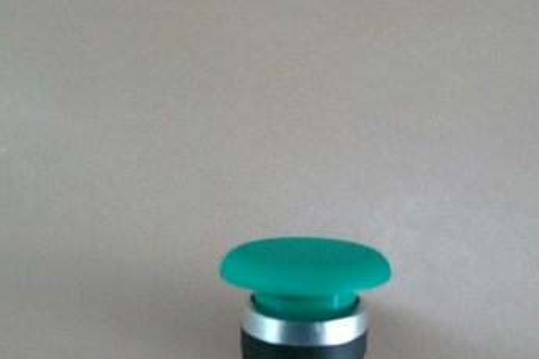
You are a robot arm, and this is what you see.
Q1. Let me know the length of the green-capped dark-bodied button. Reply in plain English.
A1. Tip to tip, the green-capped dark-bodied button measures about 3.9 centimetres.

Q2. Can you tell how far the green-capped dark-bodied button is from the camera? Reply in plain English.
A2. The green-capped dark-bodied button appears at a camera distance of 14.0 centimetres.

